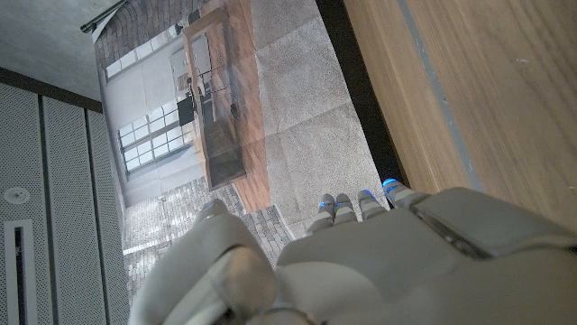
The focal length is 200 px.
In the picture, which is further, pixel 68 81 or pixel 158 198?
pixel 68 81

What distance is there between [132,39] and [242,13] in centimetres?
44.5

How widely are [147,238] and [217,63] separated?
1.752 ft

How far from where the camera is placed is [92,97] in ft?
4.36

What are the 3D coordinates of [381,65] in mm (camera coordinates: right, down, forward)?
(185, -197, 400)

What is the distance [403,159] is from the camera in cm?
43.6

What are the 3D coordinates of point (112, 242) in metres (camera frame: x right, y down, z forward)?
(-1.056, 0.382, 1.189)

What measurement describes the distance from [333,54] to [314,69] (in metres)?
0.06

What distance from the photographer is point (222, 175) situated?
55.8 centimetres

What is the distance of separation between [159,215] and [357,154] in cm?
59.4

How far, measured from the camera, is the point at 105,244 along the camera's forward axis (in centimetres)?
115.7

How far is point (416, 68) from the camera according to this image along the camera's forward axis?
10.85 inches

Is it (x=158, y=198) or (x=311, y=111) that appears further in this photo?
(x=158, y=198)

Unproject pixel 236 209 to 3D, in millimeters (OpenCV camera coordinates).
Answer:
(-142, 92, 536)

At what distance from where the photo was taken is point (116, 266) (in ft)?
3.82

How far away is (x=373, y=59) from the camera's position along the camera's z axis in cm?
43.8

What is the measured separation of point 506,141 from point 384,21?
0.26 m

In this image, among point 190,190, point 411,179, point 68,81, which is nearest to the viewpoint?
point 411,179

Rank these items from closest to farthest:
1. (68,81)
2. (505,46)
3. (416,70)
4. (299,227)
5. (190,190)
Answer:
1. (505,46)
2. (416,70)
3. (299,227)
4. (190,190)
5. (68,81)

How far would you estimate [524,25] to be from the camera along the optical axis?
0.13 meters

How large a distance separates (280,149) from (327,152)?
120 mm

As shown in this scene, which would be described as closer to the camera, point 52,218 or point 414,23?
point 414,23

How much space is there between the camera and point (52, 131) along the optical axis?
1121 millimetres
